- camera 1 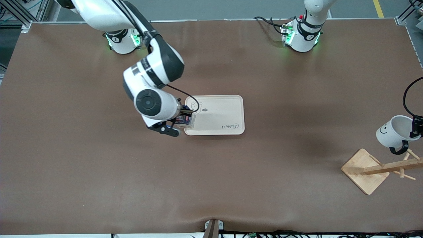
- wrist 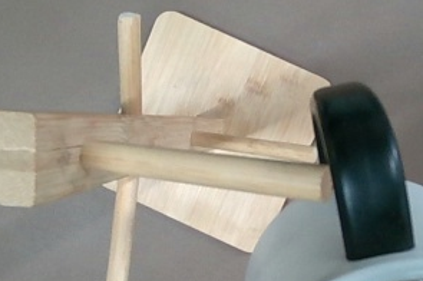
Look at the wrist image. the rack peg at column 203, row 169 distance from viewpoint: 156 millimetres
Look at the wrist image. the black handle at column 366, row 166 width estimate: 17 millimetres
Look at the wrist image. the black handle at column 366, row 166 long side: 43 millimetres
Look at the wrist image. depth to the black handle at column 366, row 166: 129 millimetres
